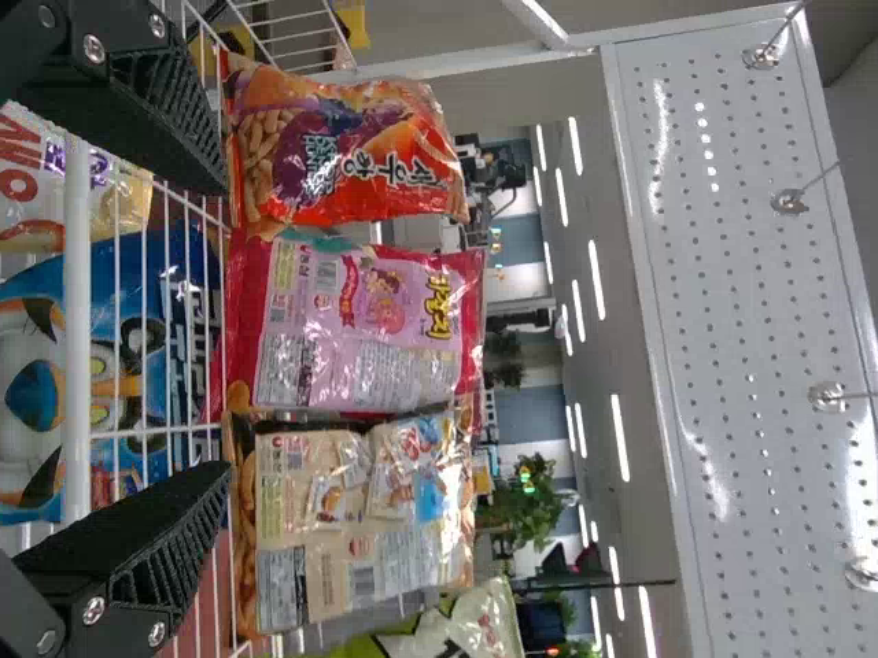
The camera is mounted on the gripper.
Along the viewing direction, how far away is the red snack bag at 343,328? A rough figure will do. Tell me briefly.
About 0.44 m.
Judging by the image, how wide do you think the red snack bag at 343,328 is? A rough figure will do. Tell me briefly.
About 0.14 m across.
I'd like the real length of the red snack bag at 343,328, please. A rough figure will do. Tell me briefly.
close to 0.22 m
